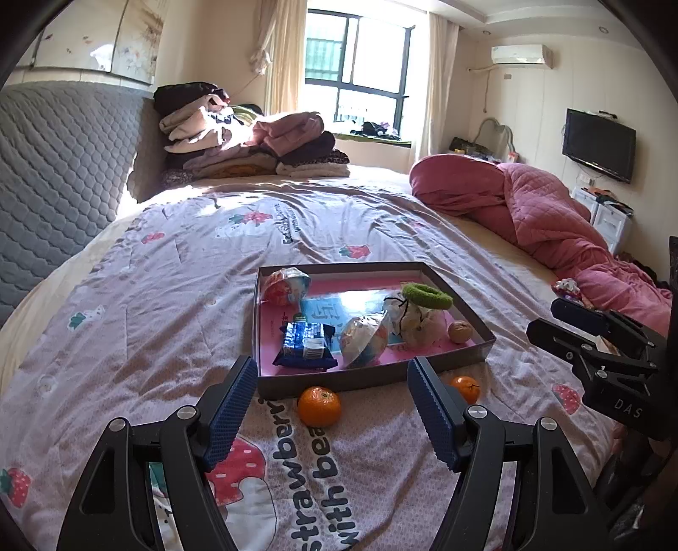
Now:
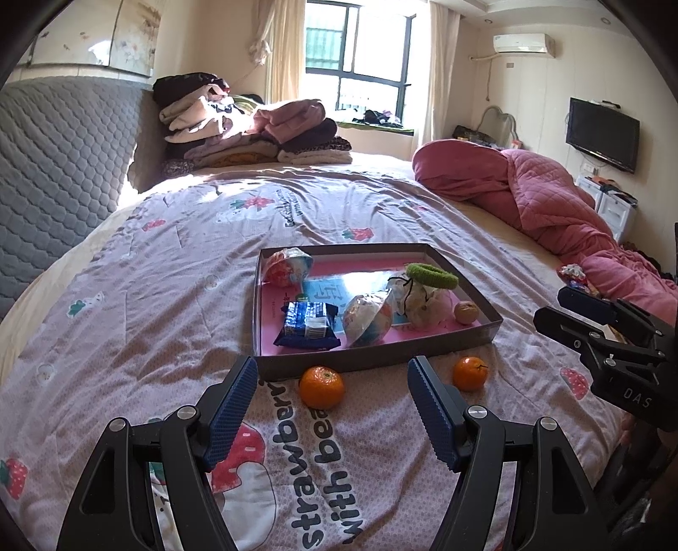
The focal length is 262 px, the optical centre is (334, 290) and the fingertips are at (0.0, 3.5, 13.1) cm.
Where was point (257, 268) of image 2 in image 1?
[256, 286]
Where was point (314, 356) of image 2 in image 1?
[312, 377]
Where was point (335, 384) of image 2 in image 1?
[332, 404]
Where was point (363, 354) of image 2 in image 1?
[359, 374]
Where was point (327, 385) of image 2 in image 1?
[324, 404]
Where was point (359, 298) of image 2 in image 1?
[356, 320]
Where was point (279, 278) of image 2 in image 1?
[278, 298]
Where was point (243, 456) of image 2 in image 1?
[244, 471]
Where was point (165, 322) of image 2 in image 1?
[165, 339]
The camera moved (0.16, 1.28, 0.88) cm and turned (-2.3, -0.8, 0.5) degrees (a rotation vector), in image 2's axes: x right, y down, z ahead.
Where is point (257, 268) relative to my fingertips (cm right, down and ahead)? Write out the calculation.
In image 1: (256, 286)
Lens distortion: small
With the camera's turn undone = (256, 286) rotated by (2.3, 0.8, -0.5) degrees = (260, 276)
Shift in y = 276 - 268 = 8 px, too small to triangulate
Depth by eye ≈ 36.2 cm
Right of the camera ≈ -11.0 cm
Down from the camera ≈ -3.2 cm
Offset = (right, down, depth) - fingertips = (-11.0, -3.2, 36.2) - (0.0, 3.5, 13.1) = (-11.0, -6.7, 23.1) cm
Between the fingers? no
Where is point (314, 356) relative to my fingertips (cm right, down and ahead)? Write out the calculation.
In image 1: (312, 377)
Lens distortion: too large to triangulate
Depth by eye ≈ 23.8 cm
Right of the camera = (x - centre x) × depth / focal length = (314 - 334) × 23.8 / 262 = -1.8 cm
Down from the camera = (y - centre y) × depth / focal length = (356 - 290) × 23.8 / 262 = 6.0 cm
Offset = (right, down, depth) - fingertips = (-1.8, 6.0, 23.8) - (0.0, 3.5, 13.1) = (-1.8, 2.5, 10.7) cm
Between the fingers? no
